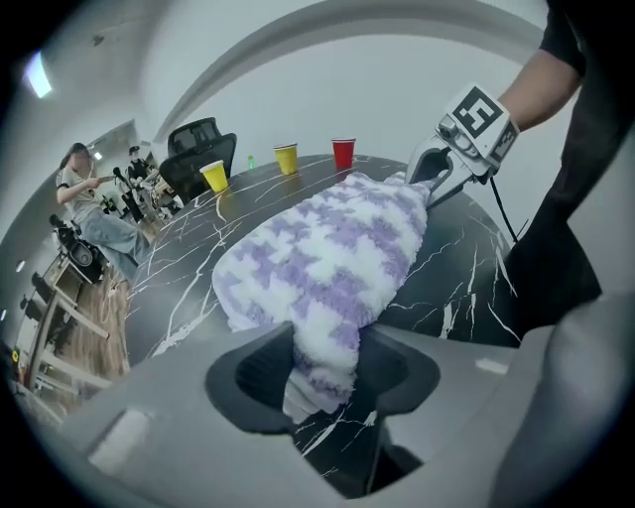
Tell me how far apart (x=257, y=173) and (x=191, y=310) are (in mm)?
477

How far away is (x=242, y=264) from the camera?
0.505ft

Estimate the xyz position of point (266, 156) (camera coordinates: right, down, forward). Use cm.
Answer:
(-46.8, -82.9, 115.4)

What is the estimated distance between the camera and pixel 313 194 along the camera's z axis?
28.8cm

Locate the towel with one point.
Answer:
[337,248]

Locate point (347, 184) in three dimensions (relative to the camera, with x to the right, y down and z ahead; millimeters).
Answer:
(57, -133, 283)

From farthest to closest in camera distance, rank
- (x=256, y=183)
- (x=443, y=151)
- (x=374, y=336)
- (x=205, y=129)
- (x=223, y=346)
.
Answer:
(x=205, y=129), (x=256, y=183), (x=443, y=151), (x=374, y=336), (x=223, y=346)

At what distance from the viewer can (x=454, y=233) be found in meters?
0.180

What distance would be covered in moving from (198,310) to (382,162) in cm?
59.4

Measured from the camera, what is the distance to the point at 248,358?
4.9 cm

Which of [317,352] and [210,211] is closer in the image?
[317,352]

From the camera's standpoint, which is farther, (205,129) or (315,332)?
(205,129)

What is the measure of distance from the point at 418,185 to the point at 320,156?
463 mm

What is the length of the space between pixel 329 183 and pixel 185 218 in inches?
14.29

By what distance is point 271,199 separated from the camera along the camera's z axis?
0.958 feet

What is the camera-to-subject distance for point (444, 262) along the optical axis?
0.480ft

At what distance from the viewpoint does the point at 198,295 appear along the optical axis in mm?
142

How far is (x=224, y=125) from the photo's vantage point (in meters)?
1.084
